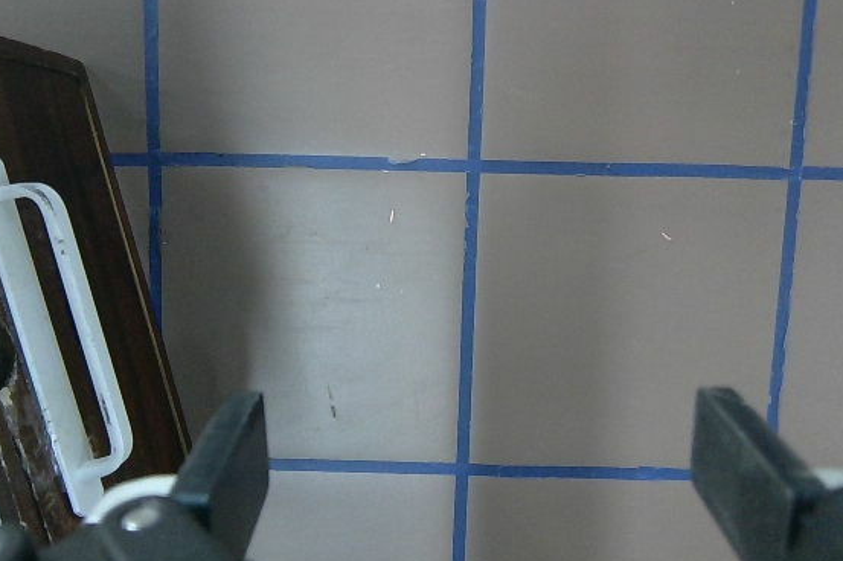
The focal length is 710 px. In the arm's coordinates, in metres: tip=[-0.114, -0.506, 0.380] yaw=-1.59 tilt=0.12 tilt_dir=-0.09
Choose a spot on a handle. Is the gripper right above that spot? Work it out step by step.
Handle: pixel (81, 470)
Spot straight below the gripper: (450, 241)
Gap right in the picture ≈ -0.199 m
Gap up in the picture ≈ -0.104 m
Picture right, in the arm's axes = (cos(yaw), sin(yaw)) = (cos(-1.59), sin(-1.59)) = (-0.019, -1.000)
Picture up, in the arm's axes = (-sin(yaw), cos(yaw)) = (1.000, -0.019)
Move = gap right × picture right + gap up × picture up = -0.199 × (-0.019, -1.000) + (-0.104) × (1.000, -0.019) = (-0.100, 0.201) m
New position = tip + move = (-0.114, -0.506) + (-0.100, 0.201) = (-0.214, -0.305) m
Length of the move = √((-0.100)² + 0.201²) = 0.225 m
Lined up (within 0.02 m)? 0.225 ≥ 0.02, so no
